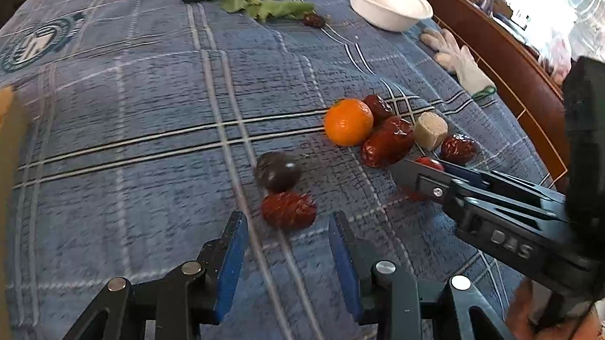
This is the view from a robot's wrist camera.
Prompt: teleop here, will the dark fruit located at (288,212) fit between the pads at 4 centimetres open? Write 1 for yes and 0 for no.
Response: 1

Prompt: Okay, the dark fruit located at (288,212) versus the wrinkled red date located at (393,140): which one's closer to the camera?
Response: The dark fruit

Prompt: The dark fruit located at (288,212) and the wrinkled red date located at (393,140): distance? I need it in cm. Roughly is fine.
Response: 9 centimetres

